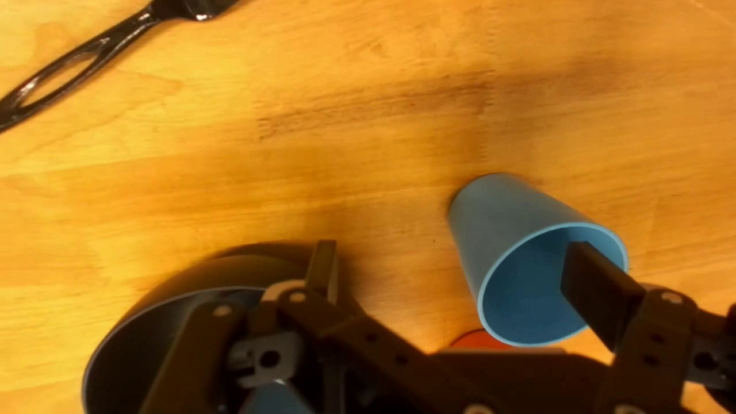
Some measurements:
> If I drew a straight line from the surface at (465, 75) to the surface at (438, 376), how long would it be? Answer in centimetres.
Roughly 19.6 centimeters
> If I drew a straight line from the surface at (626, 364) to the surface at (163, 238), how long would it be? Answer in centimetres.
Roughly 24.8 centimeters
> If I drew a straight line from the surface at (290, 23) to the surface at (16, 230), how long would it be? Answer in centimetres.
Roughly 19.5 centimeters
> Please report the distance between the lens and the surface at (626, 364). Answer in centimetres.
Roughly 8.2 centimeters
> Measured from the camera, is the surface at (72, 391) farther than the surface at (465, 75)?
Yes
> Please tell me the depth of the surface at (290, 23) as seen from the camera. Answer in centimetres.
Roughly 21.2 centimeters
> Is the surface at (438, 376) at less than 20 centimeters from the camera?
Yes
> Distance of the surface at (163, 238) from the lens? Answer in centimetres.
Roughly 25.7 centimeters
